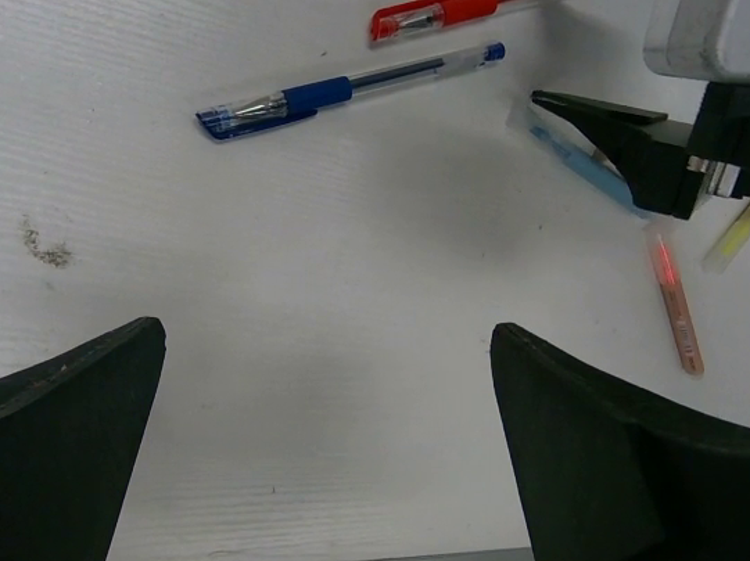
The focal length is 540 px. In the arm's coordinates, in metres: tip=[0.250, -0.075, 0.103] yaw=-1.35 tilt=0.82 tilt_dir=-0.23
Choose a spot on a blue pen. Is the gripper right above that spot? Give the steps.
Blue pen: pixel (295, 104)
Where the gripper would land: (239, 276)
Gap right in the image: about 0.022 m
Gap up in the image: about 0.072 m
Image right, in the arm's axes = (cos(yaw), sin(yaw)) = (cos(-1.35), sin(-1.35)) = (0.219, -0.976)
Image up, in the arm's axes = (-sin(yaw), cos(yaw)) = (0.976, 0.219)
Move = gap right * image right + gap up * image up = 0.022 * (0.219, -0.976) + 0.072 * (0.976, 0.219) = (0.075, -0.006) m
Goal = tip + move = (0.250, -0.075) + (0.075, -0.006) = (0.325, -0.081) m
Length of the move = sqrt(0.075^2 + (-0.006)^2) = 0.075 m
Lined up (within 0.02 m)? 0.075 >= 0.02, so no
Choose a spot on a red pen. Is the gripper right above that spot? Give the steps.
Red pen: pixel (430, 14)
Where the gripper would land: (239, 276)
Gap right in the image: about 0.085 m
Gap up in the image: about 0.114 m
Image right, in the arm's axes = (cos(yaw), sin(yaw)) = (cos(-1.35), sin(-1.35)) = (0.219, -0.976)
Image up, in the arm's axes = (-sin(yaw), cos(yaw)) = (0.976, 0.219)
Move = gap right * image right + gap up * image up = 0.085 * (0.219, -0.976) + 0.114 * (0.976, 0.219) = (0.130, -0.058) m
Goal = tip + move = (0.250, -0.075) + (0.130, -0.058) = (0.380, -0.133) m
Length of the move = sqrt(0.130^2 + (-0.058)^2) = 0.142 m
Lined up (within 0.02 m)? 0.142 >= 0.02, so no
